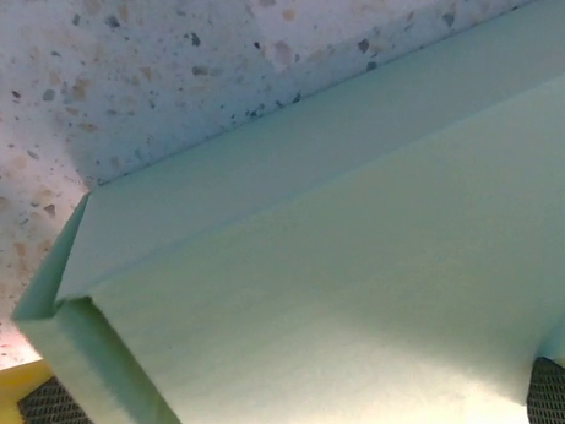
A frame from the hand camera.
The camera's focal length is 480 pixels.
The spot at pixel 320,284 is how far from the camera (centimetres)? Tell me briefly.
About 6.8 centimeters from the camera.

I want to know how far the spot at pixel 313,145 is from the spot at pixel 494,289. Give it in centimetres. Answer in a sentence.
They're about 3.8 centimeters apart.

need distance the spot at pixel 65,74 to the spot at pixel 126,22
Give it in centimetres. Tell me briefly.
1.5 centimeters

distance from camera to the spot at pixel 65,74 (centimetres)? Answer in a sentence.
I'd say 8.8 centimeters.

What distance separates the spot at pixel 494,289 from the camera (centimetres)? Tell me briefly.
Approximately 7.7 centimeters.

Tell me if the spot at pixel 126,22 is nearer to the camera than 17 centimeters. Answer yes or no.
yes

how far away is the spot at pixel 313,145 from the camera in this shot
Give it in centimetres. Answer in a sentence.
The camera is 7.5 centimeters from the spot at pixel 313,145.

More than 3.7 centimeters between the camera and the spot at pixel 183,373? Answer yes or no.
yes

